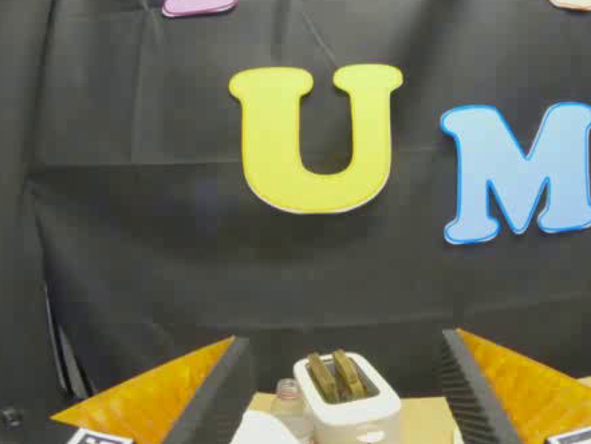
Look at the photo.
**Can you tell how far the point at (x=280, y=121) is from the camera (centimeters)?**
89 centimeters

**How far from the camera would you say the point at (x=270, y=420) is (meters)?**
0.60 meters

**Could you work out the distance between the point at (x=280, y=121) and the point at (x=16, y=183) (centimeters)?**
67 centimeters

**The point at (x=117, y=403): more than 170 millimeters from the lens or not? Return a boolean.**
False

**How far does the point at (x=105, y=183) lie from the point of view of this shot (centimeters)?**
95 centimeters

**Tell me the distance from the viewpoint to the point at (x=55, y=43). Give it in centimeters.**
92 centimeters

